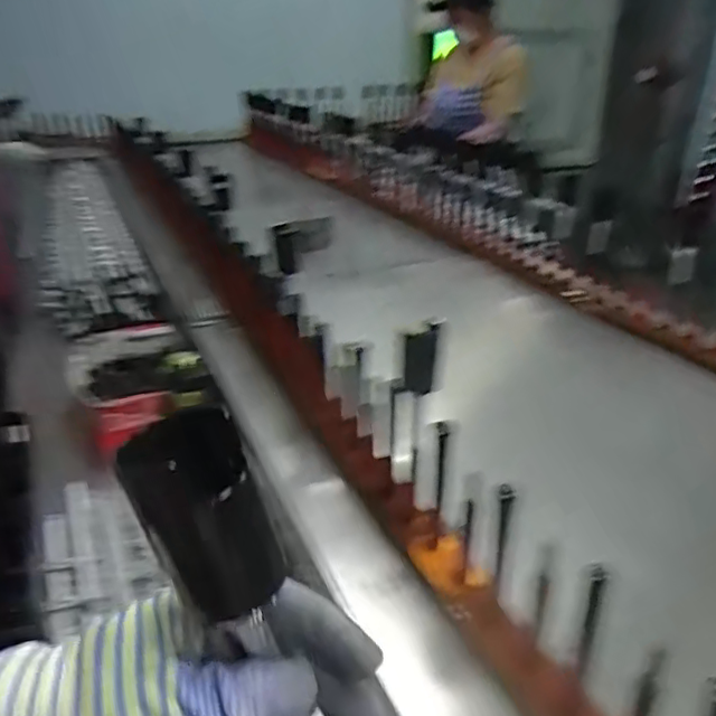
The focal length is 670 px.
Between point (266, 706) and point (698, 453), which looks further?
point (698, 453)

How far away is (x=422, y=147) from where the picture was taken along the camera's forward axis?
2.64m

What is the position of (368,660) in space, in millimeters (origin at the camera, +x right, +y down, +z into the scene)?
(4, 116, 259)

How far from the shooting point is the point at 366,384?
762mm

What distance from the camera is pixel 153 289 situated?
5.813 feet

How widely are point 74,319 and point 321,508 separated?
111.0 cm

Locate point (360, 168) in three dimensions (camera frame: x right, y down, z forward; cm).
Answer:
(1.1, -75.0, 266.2)

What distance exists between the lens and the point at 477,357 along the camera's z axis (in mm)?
1453

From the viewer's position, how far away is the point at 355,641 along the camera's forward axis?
0.841 ft

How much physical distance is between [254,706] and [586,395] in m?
1.15

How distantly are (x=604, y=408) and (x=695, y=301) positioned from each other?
0.25 m

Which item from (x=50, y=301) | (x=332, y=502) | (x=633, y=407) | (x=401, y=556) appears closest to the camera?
(x=401, y=556)

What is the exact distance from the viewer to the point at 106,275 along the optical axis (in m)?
1.79

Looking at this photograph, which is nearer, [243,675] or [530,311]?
[243,675]

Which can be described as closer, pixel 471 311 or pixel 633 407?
pixel 633 407

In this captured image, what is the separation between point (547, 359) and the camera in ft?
4.49

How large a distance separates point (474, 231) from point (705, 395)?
0.86 m

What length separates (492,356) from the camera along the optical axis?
1444 millimetres

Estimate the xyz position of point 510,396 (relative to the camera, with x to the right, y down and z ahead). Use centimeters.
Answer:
(31.1, 7.8, 136.9)

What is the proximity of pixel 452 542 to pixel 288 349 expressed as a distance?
0.56 meters

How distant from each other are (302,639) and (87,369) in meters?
1.31

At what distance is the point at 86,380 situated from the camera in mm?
1422

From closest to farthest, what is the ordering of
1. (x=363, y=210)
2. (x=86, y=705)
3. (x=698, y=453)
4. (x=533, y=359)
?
(x=86, y=705) < (x=698, y=453) < (x=533, y=359) < (x=363, y=210)
